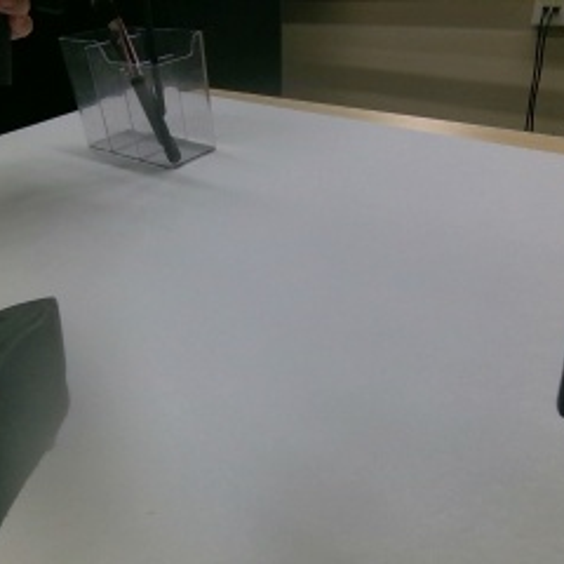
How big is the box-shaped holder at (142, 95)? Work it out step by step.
Physical size: about 12.1 cm
Edges: (131, 31), (145, 160)
Size in pixels = sqrt((145 - 131)^2 + (160 - 31)^2) = 130 px
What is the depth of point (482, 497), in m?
0.170
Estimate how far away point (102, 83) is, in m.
0.436
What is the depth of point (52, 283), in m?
0.304
